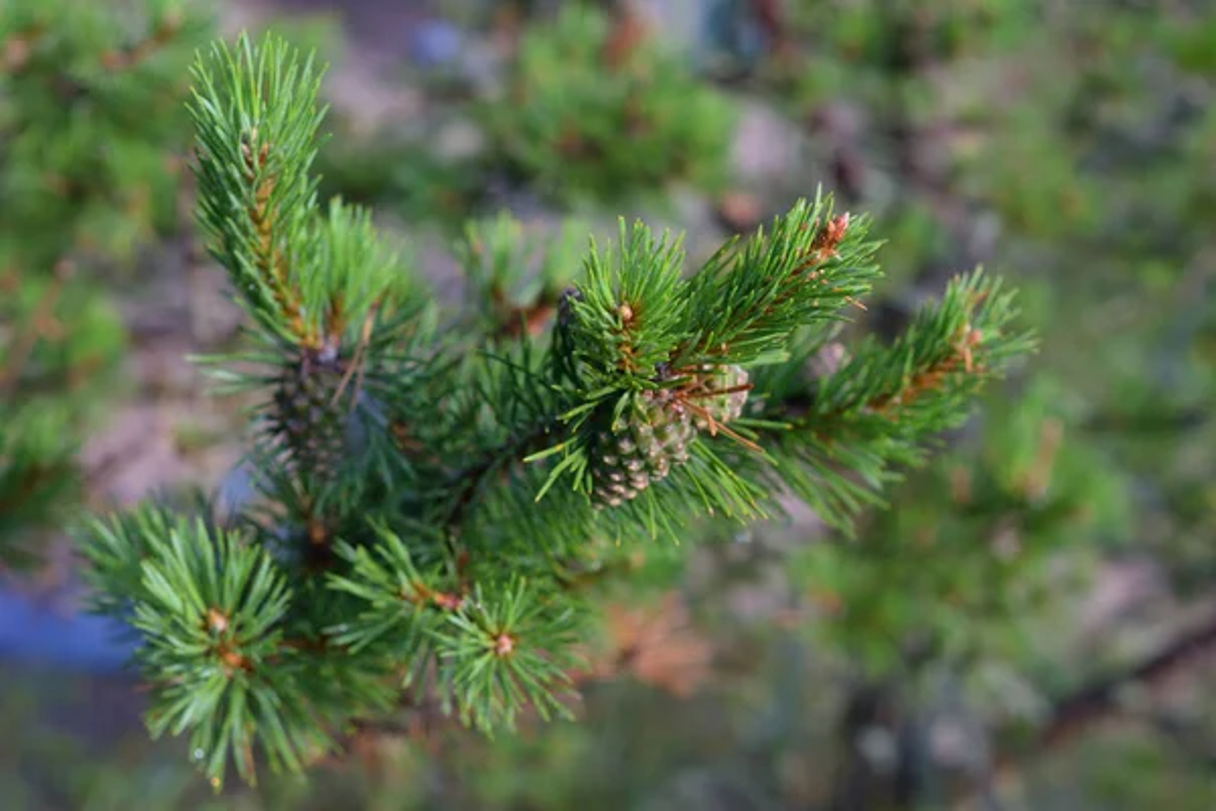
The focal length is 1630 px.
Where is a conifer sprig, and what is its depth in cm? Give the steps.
Pixel: (483, 436)
Edges: (94, 558), (994, 290)
Size in pixels = sqrt((994 - 94)^2 + (558 - 290)^2) = 939 px
Actual size ≈ 29.3 cm
Distance from the camera = focal length * actual size / size in pixels = 1630 * 29.3 / 939 = 50.9 cm
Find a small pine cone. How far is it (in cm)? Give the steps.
Pixel: (313, 414)
Edges: (309, 353), (317, 475)
Size in pixels = sqrt((317 - 309)^2 + (475 - 353)^2) = 122 px
Actual size ≈ 3.9 cm
Distance from the camera = focal length * actual size / size in pixels = 1630 * 3.9 / 122 = 52.1 cm
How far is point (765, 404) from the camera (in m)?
0.523
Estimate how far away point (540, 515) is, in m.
0.512
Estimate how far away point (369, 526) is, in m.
0.536
